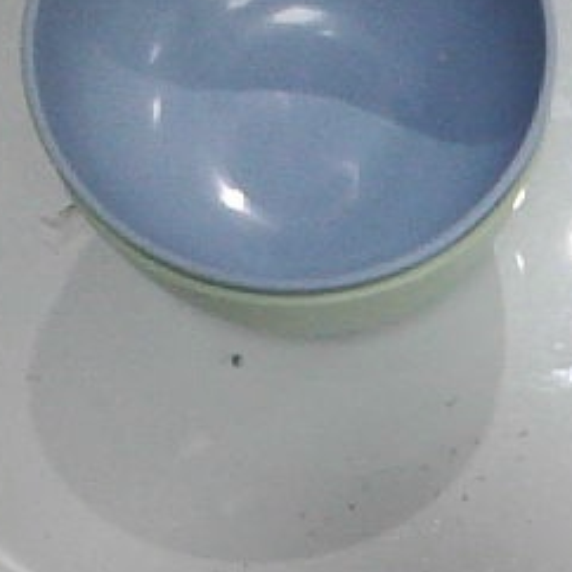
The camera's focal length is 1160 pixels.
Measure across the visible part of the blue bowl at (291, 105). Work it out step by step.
Actual span ≈ 13.0 cm
Edge pixels: (31, 106), (544, 106)
Apparent span = 544 - 31 = 513 px
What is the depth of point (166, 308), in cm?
35.6
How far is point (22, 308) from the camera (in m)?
0.355
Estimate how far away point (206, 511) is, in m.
0.331
